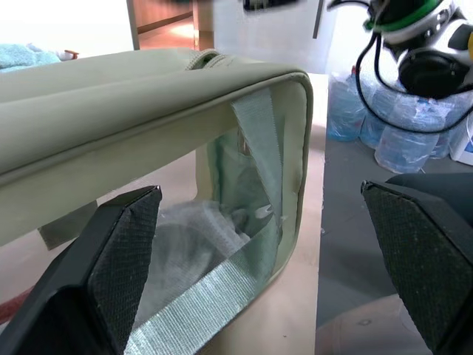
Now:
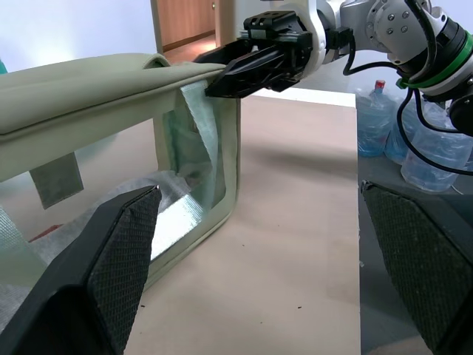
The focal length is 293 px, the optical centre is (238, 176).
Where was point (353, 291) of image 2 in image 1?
[313, 255]
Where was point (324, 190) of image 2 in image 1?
hidden
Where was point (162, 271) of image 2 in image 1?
hidden
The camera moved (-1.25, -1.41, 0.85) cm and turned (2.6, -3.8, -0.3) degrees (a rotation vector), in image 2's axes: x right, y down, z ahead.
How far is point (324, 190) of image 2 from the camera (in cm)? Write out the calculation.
Match in image 1: hidden, so can't triangulate
Estimated depth ~ 34.9 cm
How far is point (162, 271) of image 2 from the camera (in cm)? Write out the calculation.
Match in image 1: hidden, so can't triangulate
Estimated depth ~ 24.2 cm
